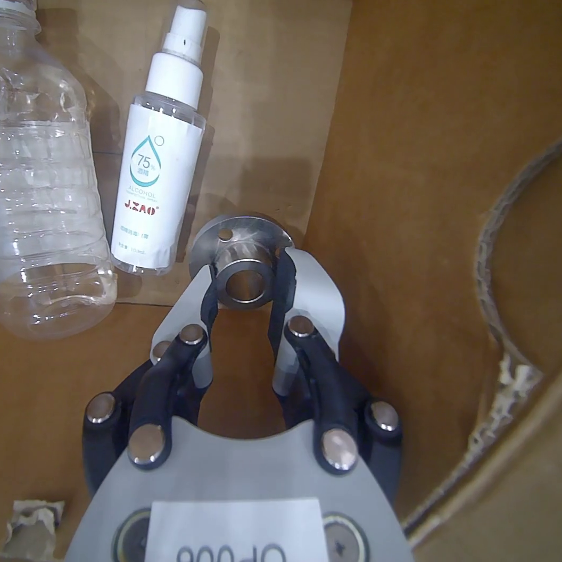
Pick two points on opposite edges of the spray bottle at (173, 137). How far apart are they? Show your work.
Actual size ≈ 3.7 cm
Endpoints: (126, 128), (201, 143)
Apparent size = √((201 − 126)² + (143 − 128)²) = 76 px
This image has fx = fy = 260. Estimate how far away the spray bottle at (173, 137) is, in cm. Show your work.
Depth = focal length × actual size / apparent size = 260 × 3.7 / 76 = 12.7 cm
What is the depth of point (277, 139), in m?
0.161
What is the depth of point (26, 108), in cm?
11.0
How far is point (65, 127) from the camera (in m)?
0.120
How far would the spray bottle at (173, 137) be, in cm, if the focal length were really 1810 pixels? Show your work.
Depth = focal length × actual size / apparent size = 1810 × 3.7 / 76 = 88.1 cm
